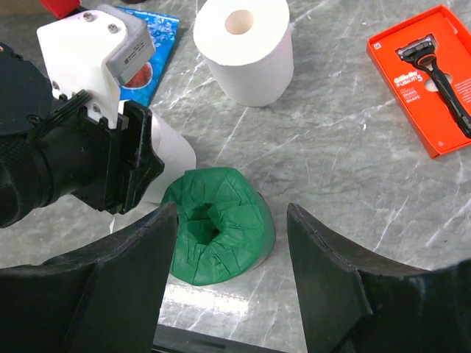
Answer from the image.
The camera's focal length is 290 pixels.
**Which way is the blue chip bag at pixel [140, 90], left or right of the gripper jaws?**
Left

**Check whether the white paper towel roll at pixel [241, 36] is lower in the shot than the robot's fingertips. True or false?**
False

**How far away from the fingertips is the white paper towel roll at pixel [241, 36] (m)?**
0.243 m

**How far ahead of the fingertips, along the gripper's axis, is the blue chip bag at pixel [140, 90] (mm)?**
300 mm

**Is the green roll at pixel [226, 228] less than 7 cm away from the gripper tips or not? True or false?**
False

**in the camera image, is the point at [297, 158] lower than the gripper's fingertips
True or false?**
False

